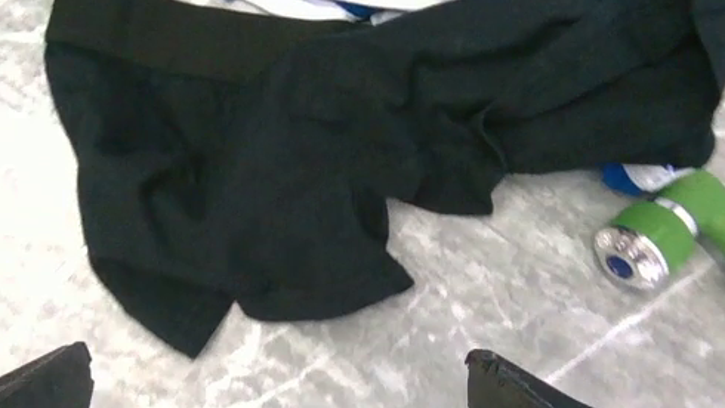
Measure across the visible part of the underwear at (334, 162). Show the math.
Real size ≈ 28.1 cm
Edges: (80, 163), (705, 161)
Size in pixels = √((705 - 80)² + (163 - 161)²) = 625 px
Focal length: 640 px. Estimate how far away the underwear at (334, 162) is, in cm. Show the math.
Distance = focal length · real size / size in pixels = 640 · 28.1 / 625 = 28.8 cm
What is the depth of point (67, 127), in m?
0.302
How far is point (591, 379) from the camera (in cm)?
33.3
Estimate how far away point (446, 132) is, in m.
0.295
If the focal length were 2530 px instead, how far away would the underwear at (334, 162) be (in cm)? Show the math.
Distance = focal length · real size / size in pixels = 2530 · 28.1 / 625 = 113.7 cm
